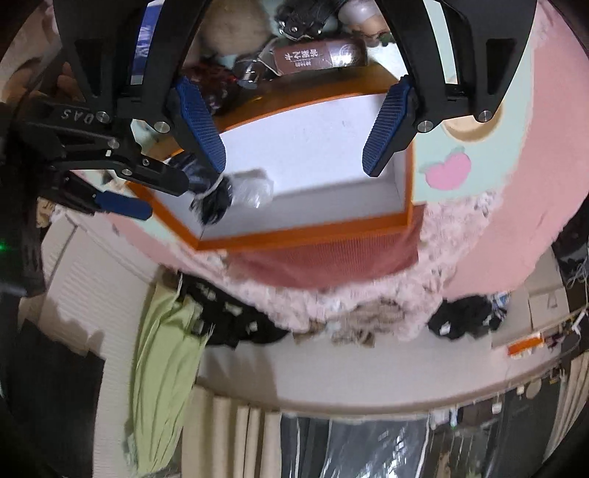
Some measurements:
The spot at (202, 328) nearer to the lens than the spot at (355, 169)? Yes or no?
no
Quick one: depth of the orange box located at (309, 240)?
22.1 centimeters from the camera.
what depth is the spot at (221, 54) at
Depth: 11.4 centimeters.
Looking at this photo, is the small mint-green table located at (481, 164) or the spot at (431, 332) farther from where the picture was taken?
The spot at (431, 332) is more distant.
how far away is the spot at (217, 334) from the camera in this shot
Around 111.6 centimeters.
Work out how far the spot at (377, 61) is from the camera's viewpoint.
Around 13.1 centimeters.
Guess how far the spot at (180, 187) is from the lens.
I'd say 14.6 centimeters.
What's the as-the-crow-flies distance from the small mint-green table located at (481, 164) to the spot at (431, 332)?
Just about 120.0 centimeters.
